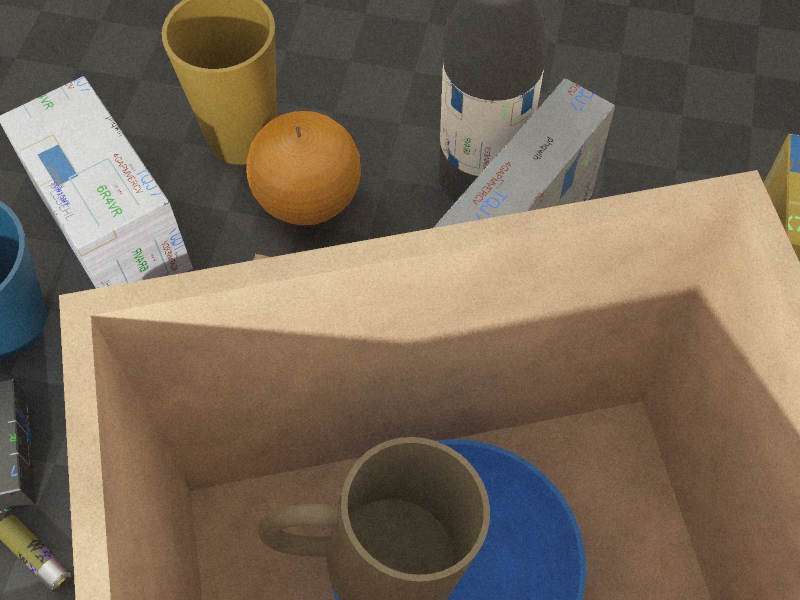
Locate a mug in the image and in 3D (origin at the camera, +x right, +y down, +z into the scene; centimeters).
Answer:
[395,521], at (-0.2, 11.8, 55.4)

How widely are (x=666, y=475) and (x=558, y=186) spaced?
18.1 cm

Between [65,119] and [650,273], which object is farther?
[65,119]

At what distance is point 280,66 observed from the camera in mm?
772

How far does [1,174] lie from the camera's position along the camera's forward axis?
28.60 inches

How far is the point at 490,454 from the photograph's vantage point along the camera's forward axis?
57.7 cm

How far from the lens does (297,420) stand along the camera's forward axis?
0.55 m

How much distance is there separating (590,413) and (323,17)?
1.214 feet

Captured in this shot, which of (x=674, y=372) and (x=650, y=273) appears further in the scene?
(x=674, y=372)

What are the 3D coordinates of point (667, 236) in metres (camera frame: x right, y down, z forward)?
(0.118, -0.028, 0.463)

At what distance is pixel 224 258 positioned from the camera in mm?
691

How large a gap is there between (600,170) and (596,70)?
9.0 cm

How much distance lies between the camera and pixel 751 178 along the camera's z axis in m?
0.45

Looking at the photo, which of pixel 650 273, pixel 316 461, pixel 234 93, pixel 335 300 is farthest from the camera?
pixel 234 93

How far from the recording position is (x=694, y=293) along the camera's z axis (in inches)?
20.43

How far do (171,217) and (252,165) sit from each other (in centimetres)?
6.5

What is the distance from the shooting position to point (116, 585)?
14.91 inches

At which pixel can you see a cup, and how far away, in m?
(229,91), 0.649 m

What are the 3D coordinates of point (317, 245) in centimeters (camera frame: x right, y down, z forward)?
(-5.5, -3.6, 69.6)
